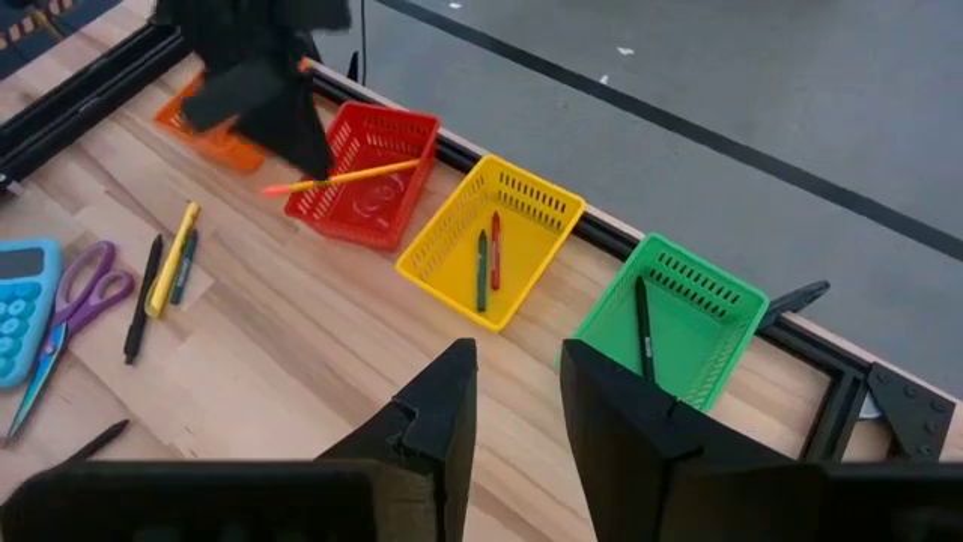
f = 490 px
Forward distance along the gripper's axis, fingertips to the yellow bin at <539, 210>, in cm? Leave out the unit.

39.0

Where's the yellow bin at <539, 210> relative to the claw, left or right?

right

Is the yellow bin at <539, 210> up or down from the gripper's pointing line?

down

